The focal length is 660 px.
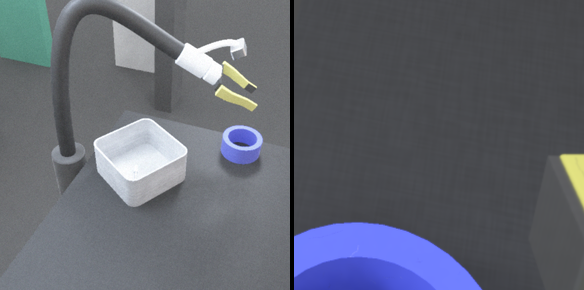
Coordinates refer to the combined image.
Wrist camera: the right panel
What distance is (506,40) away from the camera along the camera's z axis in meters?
0.36

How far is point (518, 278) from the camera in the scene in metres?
0.30

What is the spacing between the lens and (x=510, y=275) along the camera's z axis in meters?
0.30

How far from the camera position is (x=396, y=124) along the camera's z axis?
0.32 meters

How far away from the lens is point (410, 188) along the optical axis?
0.31 metres
